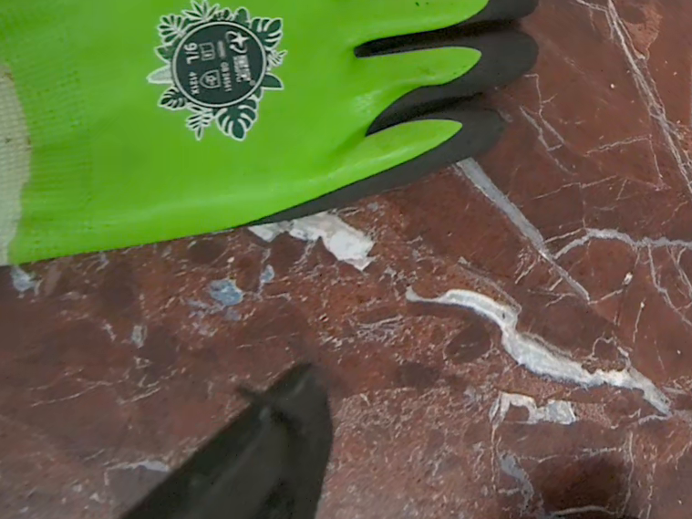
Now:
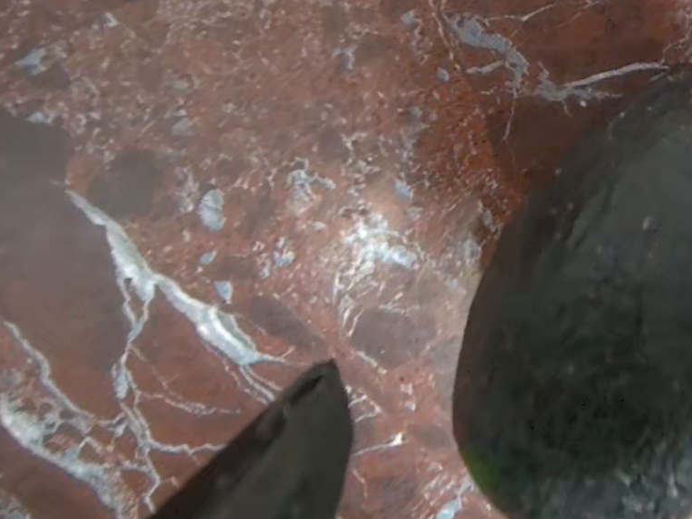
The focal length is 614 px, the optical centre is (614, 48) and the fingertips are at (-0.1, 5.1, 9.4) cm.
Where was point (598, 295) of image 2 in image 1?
out of view
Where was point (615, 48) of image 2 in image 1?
[583, 492]
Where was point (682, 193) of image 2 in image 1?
out of view
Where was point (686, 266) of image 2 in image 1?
out of view
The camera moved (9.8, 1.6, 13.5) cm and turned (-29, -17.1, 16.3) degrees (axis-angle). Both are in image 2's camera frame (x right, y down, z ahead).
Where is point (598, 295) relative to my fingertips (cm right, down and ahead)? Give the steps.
Match in image 1: out of view, so can't triangulate
Estimated depth: about 10.3 cm
Right of the camera: about -0.3 cm
Down from the camera: about 3.9 cm
From the fingertips = (right, down, depth) - fingertips = (-0.3, 3.9, 10.3) - (-0.1, 5.1, 9.4) = (-0.2, -1.2, 0.9) cm
Would closing now pinch that exact spot? maybe
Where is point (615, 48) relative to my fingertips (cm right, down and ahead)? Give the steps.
Match in image 1: (583, 492)
Lens distortion: small
Corrected for the turn = (583, 492) rotated by (29, 17.1, -16.3) degrees = (829, 103)
Shift in x = 829 - 615 = 214 px
Pixels from centre = 829 - 614 = 215 px
Depth = (focal length * move right - pixels from centre * move ahead) / shift = (614 * 9.8 - 215 * 13.5) / 214 = (6017.2 - 2902.5) / 214 = 3114.7 / 214 = 14.6 cm
Right of the camera = (x - centre x) * depth / focal length = (615 - 614) * 14.6 / 614 = 0.0 cm
Down from the camera = (y - centre y) * depth / focal length = (48 - 48) * 14.6 / 614 = 0.0 cm
From the fingertips = (right, down, depth) - fingertips = (0.0, 0.0, 14.6) - (-0.1, 5.1, 9.4) = (0.1, -5.1, 5.2) cm
Would closing now pinch that exact spot? no
